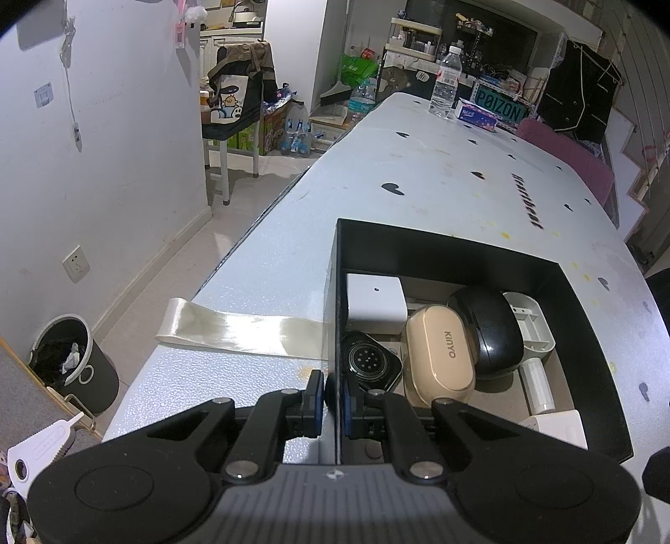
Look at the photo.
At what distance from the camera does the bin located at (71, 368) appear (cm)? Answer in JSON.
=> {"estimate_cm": 66.0}
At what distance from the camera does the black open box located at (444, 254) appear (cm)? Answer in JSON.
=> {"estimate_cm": 22.1}
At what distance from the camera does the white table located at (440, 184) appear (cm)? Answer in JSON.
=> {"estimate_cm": 42.0}
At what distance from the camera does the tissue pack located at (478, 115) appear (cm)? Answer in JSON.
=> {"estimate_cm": 73.7}
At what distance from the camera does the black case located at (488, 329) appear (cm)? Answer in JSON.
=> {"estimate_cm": 20.4}
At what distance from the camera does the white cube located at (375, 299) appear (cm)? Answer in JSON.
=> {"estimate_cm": 21.3}
